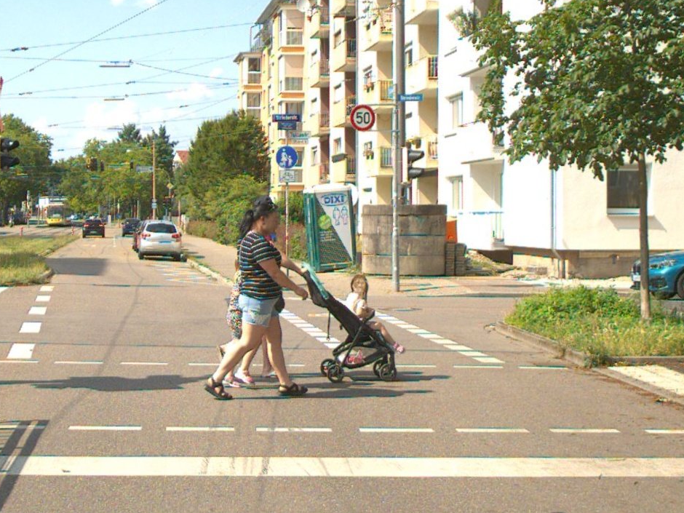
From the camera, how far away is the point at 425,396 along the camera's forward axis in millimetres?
10027

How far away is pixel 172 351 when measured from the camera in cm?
1339

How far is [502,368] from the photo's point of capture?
12226mm

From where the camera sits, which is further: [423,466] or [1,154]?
[1,154]

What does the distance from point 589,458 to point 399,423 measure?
62.2 inches

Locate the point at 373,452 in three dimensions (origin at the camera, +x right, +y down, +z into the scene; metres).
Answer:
(0.20, 1.20, 7.69)

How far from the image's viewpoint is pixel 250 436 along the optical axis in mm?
8057

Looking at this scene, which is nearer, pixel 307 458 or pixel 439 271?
pixel 307 458

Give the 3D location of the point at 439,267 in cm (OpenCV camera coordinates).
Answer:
(245, 26, 3039)

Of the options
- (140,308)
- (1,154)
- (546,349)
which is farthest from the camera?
(1,154)

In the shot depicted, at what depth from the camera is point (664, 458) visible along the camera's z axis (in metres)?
7.62

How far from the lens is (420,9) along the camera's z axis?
44167 millimetres

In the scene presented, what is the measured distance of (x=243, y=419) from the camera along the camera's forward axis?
28.4 ft

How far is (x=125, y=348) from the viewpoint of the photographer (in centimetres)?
1372

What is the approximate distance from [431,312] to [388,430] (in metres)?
11.8

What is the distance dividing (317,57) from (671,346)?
192 feet

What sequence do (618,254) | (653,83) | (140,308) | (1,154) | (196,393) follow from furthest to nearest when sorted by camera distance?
(618,254) > (1,154) > (140,308) > (653,83) > (196,393)

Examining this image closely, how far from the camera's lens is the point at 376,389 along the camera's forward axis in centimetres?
1051

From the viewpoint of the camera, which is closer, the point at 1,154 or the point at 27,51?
the point at 1,154

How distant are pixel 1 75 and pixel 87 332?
41.3 feet

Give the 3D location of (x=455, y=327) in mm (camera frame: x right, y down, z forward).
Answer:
(1618, 960, 17242)

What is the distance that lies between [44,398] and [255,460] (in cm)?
304

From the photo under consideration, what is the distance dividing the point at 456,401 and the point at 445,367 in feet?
7.70
